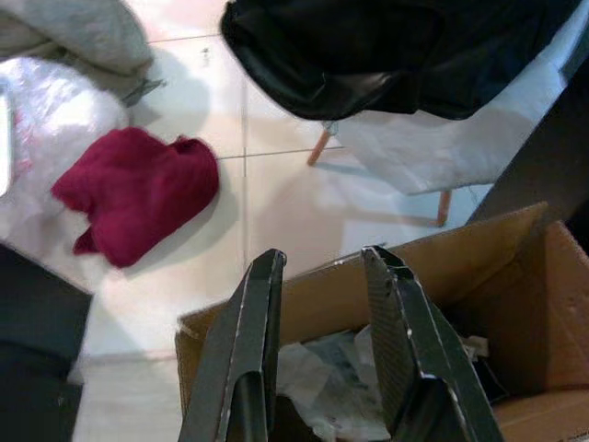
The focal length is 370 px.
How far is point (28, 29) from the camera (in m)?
0.856
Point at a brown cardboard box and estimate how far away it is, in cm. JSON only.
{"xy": [512, 287], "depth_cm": 51.9}
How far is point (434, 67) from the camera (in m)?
0.461
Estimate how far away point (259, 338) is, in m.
0.071
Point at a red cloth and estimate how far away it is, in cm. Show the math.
Position in the image: (138, 186)
Edges: (95, 141), (168, 234)
Size in the image = sqrt((168 - 95)^2 + (234 - 141)^2) = 118 px
Actual size ≈ 25.5 cm
Distance = focal length * actual size / size in the image = 370 * 25.5 / 118 = 80.0 cm
